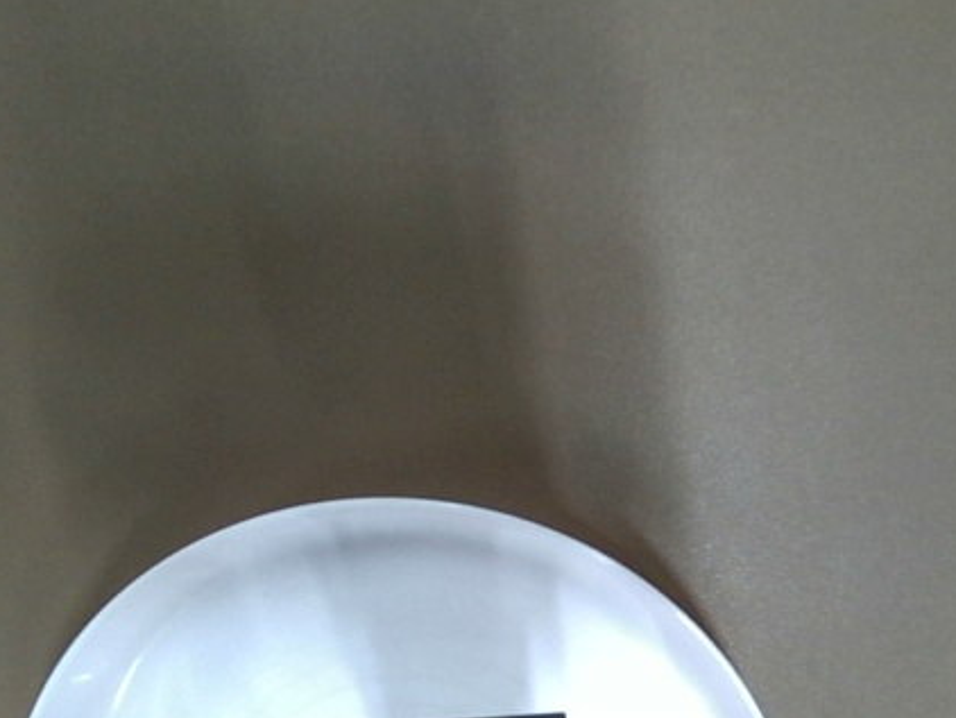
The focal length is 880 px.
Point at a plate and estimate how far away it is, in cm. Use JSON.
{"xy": [266, 660], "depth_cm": 20.5}
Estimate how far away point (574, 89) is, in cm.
18.6
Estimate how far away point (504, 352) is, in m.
0.20
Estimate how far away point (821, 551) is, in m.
0.20
